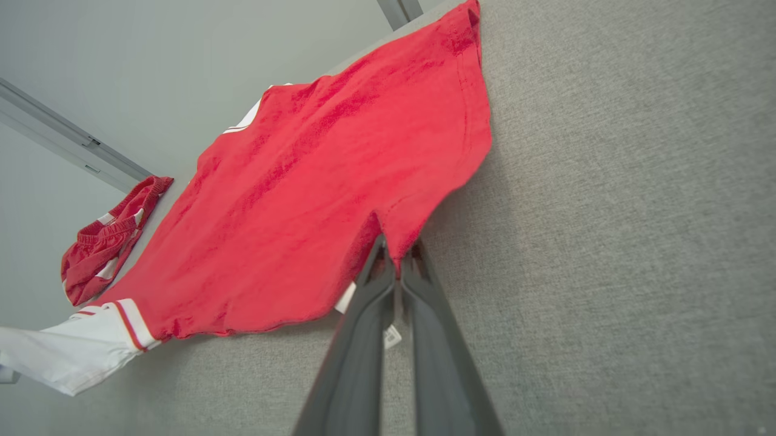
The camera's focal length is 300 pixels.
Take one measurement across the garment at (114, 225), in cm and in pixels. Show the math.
Actual size: about 22.1 cm
Edges: (68, 298), (144, 180)
Size in the image = sqrt((144 - 68)^2 + (298 - 180)^2) = 140 px
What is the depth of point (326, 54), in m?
0.705
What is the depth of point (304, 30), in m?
0.666
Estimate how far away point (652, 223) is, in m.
0.125
